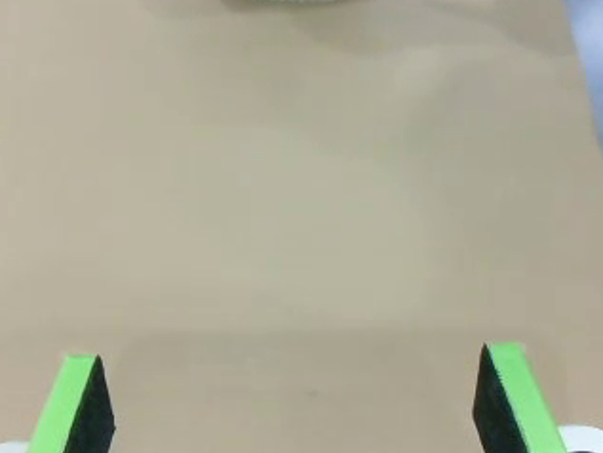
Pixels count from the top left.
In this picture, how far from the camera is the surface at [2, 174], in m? 0.563 metres
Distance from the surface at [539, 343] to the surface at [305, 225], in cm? 20.4 centimetres
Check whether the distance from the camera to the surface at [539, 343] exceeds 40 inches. no
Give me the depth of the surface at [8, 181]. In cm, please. 56.1 centimetres
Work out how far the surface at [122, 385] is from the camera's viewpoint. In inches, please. 19.5 inches
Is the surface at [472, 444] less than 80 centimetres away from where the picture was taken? yes
